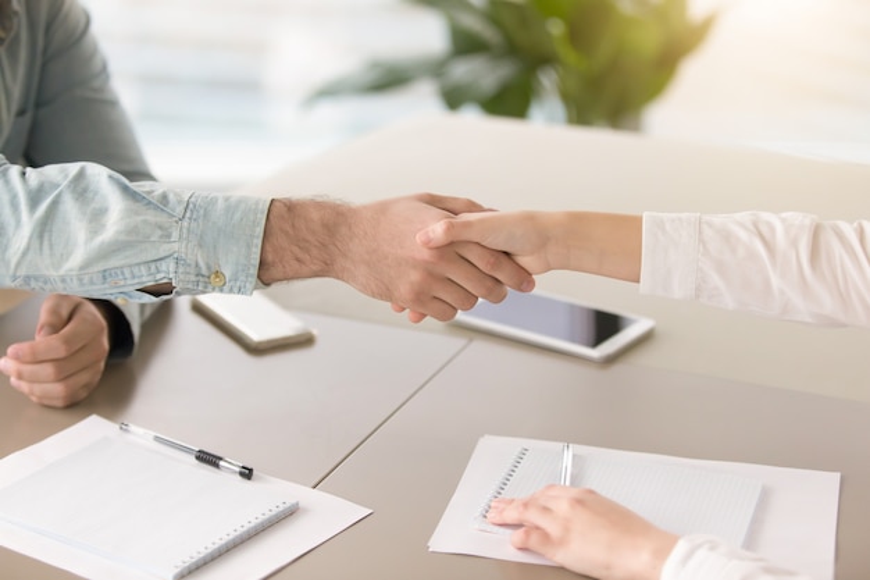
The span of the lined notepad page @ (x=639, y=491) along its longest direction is 0.20 m.
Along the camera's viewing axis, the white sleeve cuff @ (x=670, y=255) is 1.54 m out.
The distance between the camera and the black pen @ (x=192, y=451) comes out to 1.47 m.
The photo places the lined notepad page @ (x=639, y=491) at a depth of 1.42 m.
